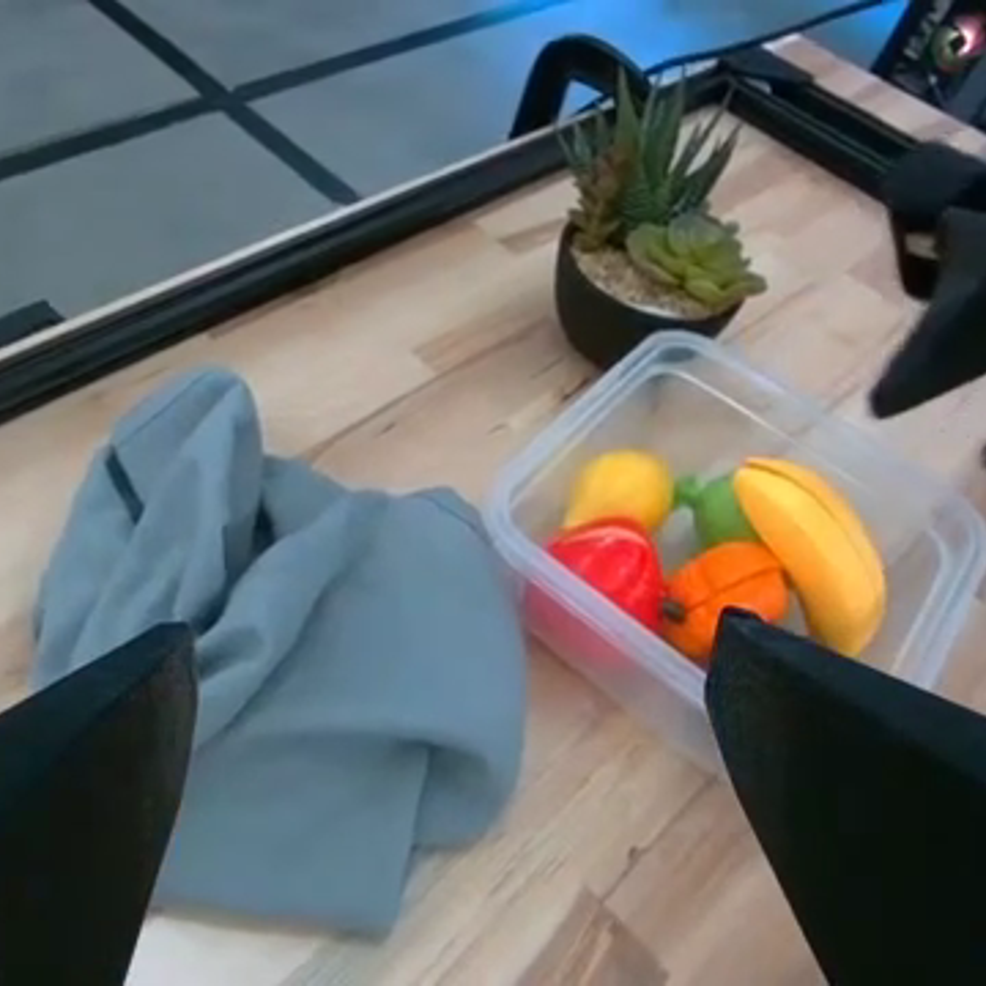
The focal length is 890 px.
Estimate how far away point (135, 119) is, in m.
2.046
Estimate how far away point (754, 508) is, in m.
0.365
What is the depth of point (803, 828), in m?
0.086
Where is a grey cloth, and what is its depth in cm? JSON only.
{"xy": [335, 584], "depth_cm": 34.2}
